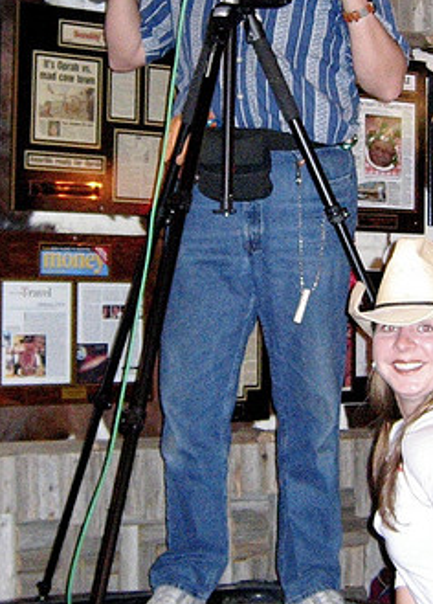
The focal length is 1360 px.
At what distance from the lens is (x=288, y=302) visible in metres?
2.86

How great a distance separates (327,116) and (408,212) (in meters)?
1.44

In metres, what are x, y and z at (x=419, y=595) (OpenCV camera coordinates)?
(0.32, 0.46, 2.14)

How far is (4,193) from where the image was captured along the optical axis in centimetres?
360

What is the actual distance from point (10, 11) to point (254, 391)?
128cm

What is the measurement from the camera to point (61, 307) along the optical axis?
12.0 ft

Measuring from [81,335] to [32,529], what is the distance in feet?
1.74

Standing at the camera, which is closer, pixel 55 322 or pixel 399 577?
pixel 399 577

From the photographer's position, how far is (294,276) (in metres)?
2.84

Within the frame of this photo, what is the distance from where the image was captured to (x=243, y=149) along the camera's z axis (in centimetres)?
283

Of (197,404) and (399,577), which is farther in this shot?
(197,404)

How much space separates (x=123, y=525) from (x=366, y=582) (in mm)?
826

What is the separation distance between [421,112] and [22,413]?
5.40 feet

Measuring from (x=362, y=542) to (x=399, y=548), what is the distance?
200cm

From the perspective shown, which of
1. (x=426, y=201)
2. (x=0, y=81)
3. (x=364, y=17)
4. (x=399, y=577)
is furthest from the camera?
(x=426, y=201)

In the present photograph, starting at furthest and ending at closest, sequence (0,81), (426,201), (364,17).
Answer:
(426,201), (0,81), (364,17)

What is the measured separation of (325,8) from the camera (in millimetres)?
2948

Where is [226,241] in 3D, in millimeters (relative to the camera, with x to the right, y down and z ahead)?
(21, -128, 2867)

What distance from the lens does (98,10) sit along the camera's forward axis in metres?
3.73

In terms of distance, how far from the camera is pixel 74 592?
3595 millimetres

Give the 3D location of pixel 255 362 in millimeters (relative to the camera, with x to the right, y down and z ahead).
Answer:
(116, 178, 3998)

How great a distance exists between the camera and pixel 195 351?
287 cm

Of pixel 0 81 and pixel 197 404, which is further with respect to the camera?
pixel 0 81
